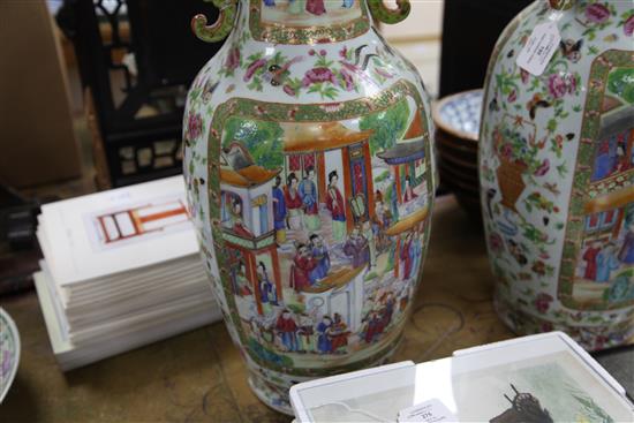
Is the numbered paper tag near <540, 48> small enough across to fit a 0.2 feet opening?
Yes
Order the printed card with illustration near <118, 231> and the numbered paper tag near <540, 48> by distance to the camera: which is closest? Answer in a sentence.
In this photo, of the printed card with illustration near <118, 231> and the numbered paper tag near <540, 48>, the one closer to the camera is the numbered paper tag.
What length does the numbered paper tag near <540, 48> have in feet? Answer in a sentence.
The estimated length of the numbered paper tag near <540, 48> is 0.2 feet.
